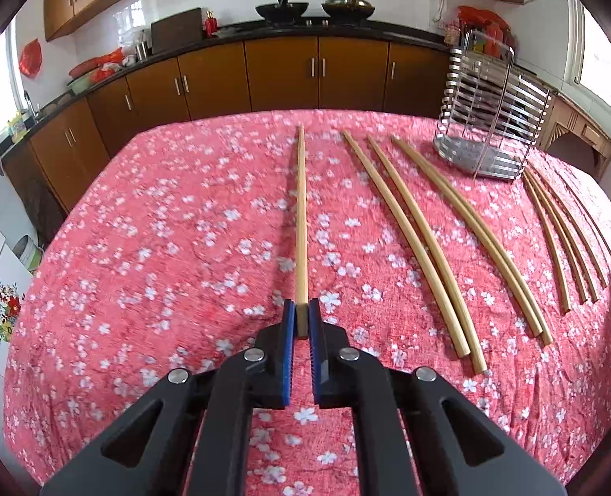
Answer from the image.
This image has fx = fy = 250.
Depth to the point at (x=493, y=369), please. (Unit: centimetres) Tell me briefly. From the lens, the point at (x=493, y=369) is about 10.3 cm away.
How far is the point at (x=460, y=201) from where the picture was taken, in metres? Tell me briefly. The distance from the camera to the point at (x=460, y=201) is 0.188 m.
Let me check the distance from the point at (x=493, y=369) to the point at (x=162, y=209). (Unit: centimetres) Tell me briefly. Straight-line distance, the point at (x=493, y=369) to the point at (x=162, y=209): 28.1 cm.
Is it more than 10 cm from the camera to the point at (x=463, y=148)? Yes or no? Yes.
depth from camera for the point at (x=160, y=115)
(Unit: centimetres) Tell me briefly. From the viewpoint of this photo, the point at (x=160, y=115) is 114.8 cm away.
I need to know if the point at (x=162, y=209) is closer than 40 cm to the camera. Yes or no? Yes.
